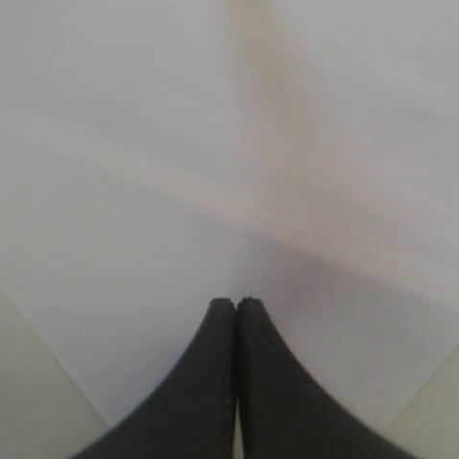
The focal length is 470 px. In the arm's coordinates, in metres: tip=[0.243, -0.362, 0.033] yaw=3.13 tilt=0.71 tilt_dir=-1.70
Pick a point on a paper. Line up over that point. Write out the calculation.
Paper: pixel (164, 191)
Where the gripper would land: (230, 336)
Gap right in the picture ≈ -0.020 m
Gap up in the picture ≈ 0.043 m
Picture right, in the arm's axes = (cos(yaw), sin(yaw)) = (cos(3.13), sin(3.13)) = (-1.000, 0.012)
Picture up, in the arm's axes = (-sin(yaw), cos(yaw)) = (-0.012, -1.000)
Move = gap right × picture right + gap up × picture up = -0.020 × (-1.000, 0.012) + 0.043 × (-0.012, -1.000) = (0.019, -0.043) m
New position = tip + move = (0.243, -0.362) + (0.019, -0.043) = (0.262, -0.405) m
Distance to move = √(0.019² + (-0.043)²) = 0.047 m
Lined up to begin with (within 0.02 m)? 0.047 ≥ 0.02, so no
